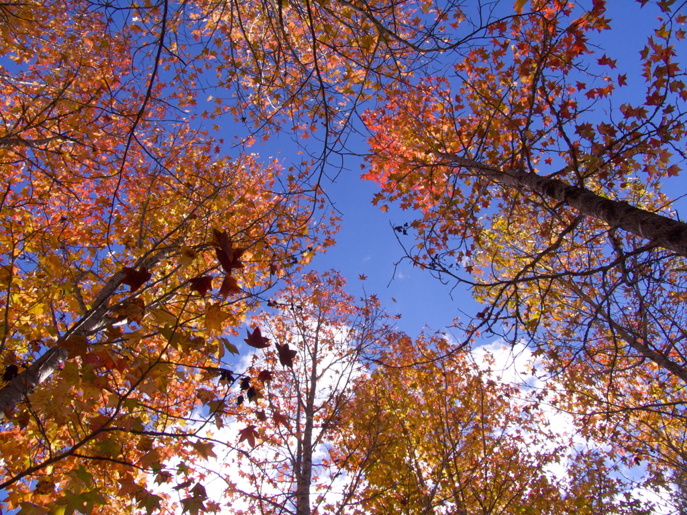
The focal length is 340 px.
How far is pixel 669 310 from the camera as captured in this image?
4.38m

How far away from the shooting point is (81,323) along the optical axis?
6.86ft

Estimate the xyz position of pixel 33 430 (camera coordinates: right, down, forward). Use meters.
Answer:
(-3.36, 1.87, 3.63)

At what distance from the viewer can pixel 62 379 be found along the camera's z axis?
1.82 metres

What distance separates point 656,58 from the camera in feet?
10.4

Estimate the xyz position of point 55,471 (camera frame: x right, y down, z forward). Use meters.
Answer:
(-3.15, 2.34, 3.67)

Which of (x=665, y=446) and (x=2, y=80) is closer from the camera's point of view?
(x=2, y=80)

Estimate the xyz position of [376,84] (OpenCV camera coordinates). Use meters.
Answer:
(0.35, -1.80, 3.50)

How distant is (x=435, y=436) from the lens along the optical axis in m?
5.35

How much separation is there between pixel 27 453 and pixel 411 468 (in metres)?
4.45

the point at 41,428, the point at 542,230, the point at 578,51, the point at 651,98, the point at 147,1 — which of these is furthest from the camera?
the point at 542,230

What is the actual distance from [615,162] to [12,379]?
5.51 meters

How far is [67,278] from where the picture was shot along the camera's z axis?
342 centimetres

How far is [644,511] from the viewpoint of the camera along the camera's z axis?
19.4ft

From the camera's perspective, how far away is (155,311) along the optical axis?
1860mm

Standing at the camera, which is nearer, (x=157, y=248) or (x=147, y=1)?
(x=147, y=1)

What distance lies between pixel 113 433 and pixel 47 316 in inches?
115

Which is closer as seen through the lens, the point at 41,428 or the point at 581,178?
the point at 41,428

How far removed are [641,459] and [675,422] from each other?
924mm

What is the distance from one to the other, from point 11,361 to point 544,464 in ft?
22.6

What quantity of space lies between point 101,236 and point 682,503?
11225mm

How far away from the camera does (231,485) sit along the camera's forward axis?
6.32ft

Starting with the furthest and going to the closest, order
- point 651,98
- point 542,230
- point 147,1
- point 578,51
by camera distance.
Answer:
point 542,230
point 578,51
point 651,98
point 147,1
